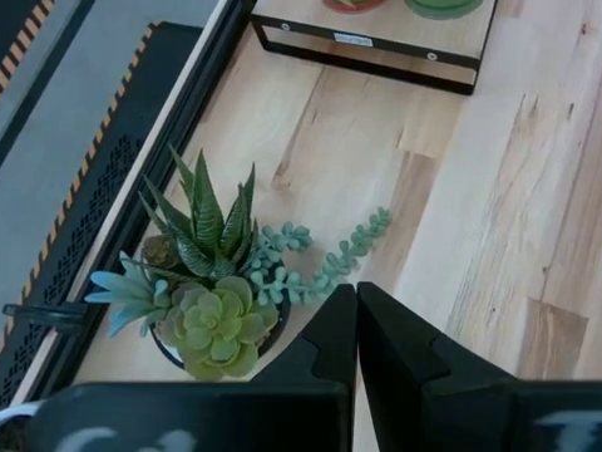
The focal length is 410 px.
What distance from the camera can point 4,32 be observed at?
6.183 ft

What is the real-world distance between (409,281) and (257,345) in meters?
0.13

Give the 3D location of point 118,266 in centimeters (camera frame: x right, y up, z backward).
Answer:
(-16.2, -3.6, -36.6)

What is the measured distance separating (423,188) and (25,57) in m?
2.10

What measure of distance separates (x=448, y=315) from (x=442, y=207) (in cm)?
8.4

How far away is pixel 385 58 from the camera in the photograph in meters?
0.35

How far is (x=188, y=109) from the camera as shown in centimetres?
38.2

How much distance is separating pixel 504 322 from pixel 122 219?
0.33 m

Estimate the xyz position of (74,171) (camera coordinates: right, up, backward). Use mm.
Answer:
(-865, 209, -1581)

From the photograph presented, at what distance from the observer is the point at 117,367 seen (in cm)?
34.4

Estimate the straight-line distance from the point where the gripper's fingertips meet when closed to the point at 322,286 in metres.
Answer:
0.18

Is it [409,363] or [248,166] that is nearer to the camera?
[409,363]

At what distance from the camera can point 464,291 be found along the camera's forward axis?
0.30 meters

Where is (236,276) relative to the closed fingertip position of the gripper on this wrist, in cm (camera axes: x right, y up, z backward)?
(-5.5, -1.2, -15.1)

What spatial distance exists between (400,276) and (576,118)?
18.9cm

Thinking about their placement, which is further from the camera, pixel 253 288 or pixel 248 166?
pixel 248 166

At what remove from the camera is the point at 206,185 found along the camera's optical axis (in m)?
0.24

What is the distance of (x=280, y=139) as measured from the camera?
1.211 ft

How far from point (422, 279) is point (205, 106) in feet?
0.85

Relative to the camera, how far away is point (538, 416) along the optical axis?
0.03 m

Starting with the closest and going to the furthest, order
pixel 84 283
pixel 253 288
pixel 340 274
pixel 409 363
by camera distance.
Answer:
pixel 409 363 < pixel 253 288 < pixel 340 274 < pixel 84 283

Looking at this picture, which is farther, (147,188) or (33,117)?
(33,117)

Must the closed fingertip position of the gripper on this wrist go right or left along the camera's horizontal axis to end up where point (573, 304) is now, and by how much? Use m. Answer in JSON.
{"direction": "right", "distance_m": 0.179}

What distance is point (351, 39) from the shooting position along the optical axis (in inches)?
13.14

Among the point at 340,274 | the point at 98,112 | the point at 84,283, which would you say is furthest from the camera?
the point at 98,112

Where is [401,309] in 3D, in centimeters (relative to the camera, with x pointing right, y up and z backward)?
(2.2, -1.8, -8.6)

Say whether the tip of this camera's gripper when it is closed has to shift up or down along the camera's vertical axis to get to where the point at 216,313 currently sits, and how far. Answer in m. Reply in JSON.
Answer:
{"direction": "down", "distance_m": 0.034}
